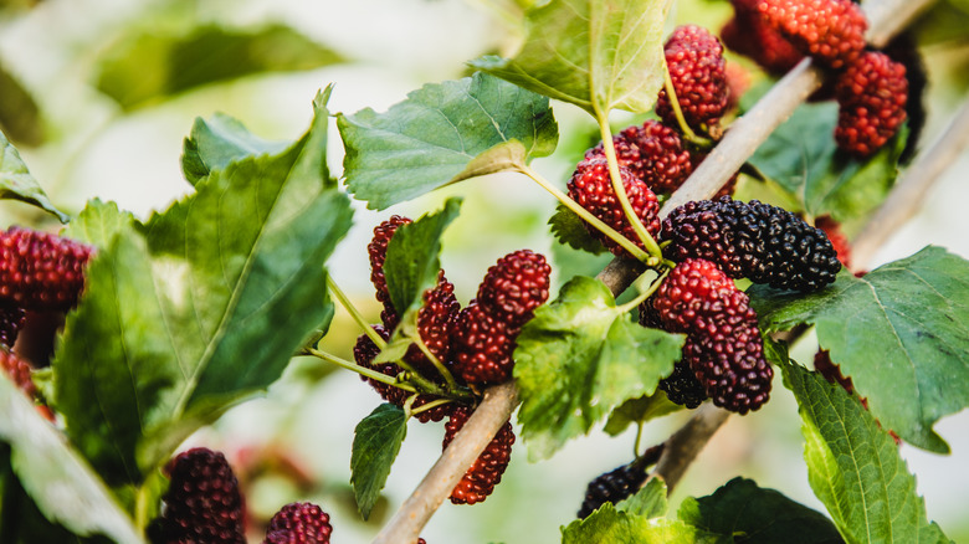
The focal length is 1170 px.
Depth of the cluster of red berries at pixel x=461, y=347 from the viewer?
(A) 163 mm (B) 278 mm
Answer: A
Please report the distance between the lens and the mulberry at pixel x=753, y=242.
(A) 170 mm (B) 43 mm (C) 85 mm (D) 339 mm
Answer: A
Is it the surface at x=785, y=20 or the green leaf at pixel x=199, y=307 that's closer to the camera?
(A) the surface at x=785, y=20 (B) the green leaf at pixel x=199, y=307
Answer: B
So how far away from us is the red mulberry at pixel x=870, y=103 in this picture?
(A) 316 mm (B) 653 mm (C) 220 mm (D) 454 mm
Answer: C
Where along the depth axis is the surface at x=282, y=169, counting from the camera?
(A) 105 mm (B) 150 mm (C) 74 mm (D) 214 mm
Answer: B
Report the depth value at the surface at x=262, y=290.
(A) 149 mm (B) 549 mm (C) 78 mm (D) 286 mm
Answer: A
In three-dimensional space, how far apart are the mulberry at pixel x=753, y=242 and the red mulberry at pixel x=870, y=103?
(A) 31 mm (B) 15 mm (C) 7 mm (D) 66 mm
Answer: D
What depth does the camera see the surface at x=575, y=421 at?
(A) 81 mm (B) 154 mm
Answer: B
